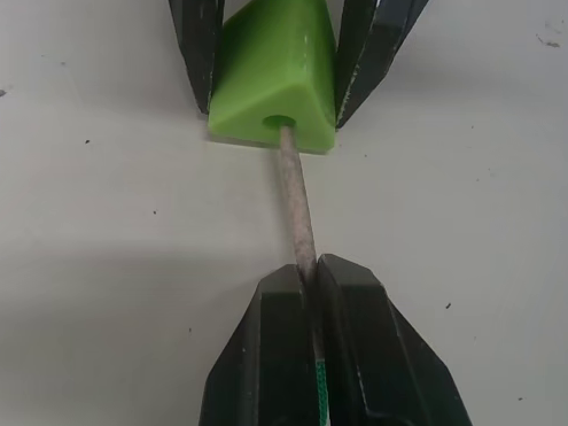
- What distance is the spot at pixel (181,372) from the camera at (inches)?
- approx. 3.6 inches
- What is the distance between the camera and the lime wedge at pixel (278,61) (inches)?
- approx. 3.7 inches
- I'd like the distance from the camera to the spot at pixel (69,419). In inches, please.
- approx. 3.4 inches
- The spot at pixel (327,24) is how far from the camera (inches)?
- approx. 4.1 inches
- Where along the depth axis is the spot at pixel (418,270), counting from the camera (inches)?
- approx. 4.3 inches
